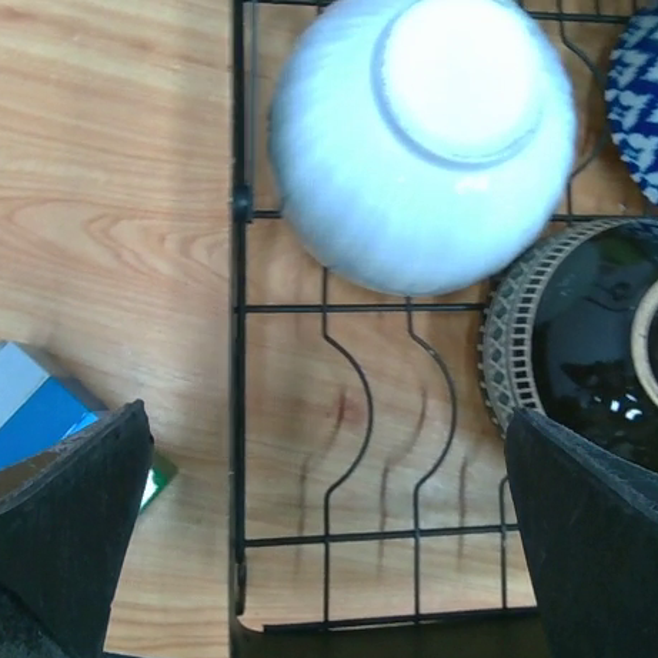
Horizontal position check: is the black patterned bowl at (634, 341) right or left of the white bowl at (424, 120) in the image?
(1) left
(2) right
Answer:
(2) right
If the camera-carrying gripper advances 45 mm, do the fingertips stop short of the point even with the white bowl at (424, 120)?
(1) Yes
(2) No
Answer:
(1) Yes
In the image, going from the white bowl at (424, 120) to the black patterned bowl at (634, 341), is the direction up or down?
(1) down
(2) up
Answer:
(1) down
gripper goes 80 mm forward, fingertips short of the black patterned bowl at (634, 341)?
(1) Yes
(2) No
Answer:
(2) No
